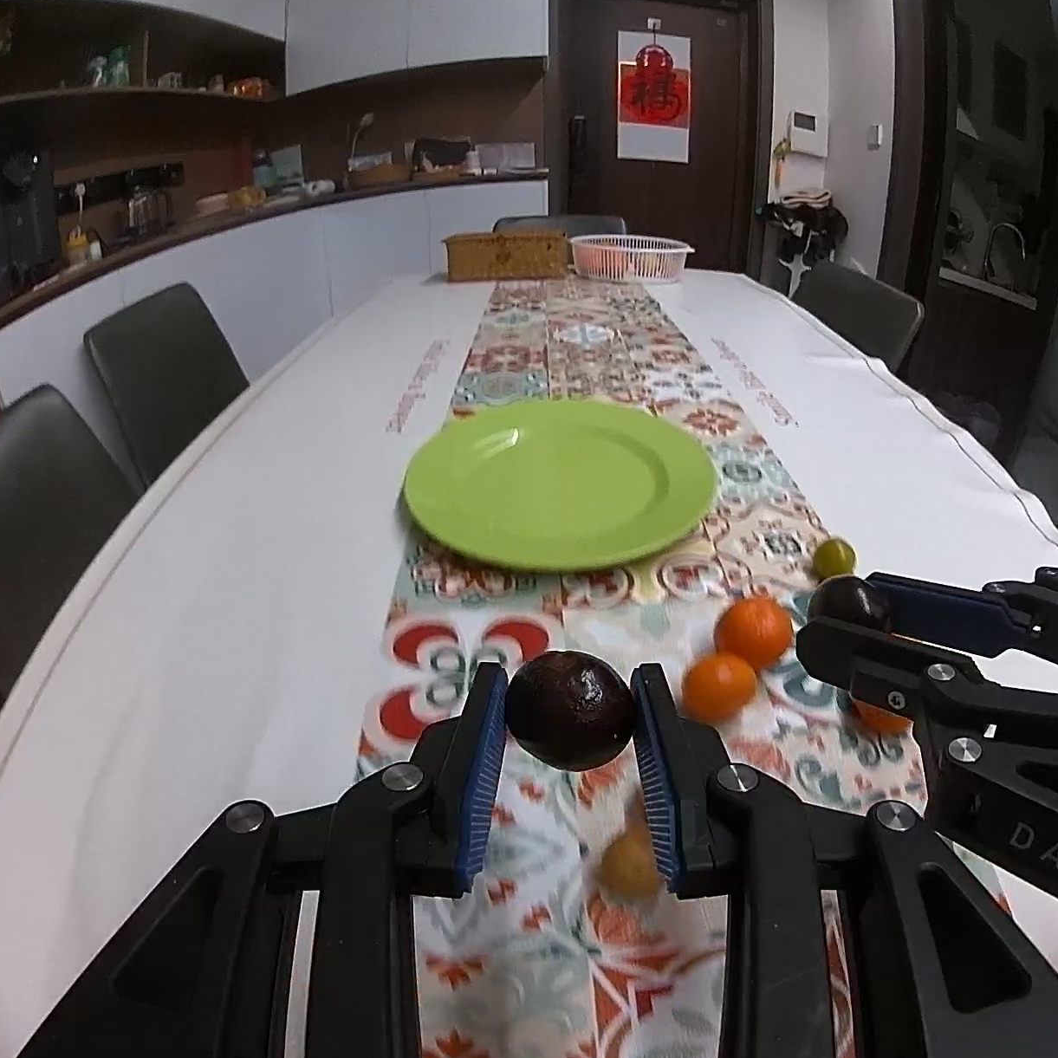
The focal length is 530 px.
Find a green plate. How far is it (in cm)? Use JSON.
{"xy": [533, 483], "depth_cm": 38.4}
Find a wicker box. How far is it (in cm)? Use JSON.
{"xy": [480, 256], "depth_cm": 98.1}
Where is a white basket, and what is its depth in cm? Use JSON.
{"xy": [600, 256], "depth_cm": 96.9}
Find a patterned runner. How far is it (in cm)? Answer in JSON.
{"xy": [542, 976], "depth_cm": 14.6}
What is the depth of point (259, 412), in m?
0.522
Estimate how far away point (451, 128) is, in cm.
166.1
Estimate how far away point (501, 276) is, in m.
1.004
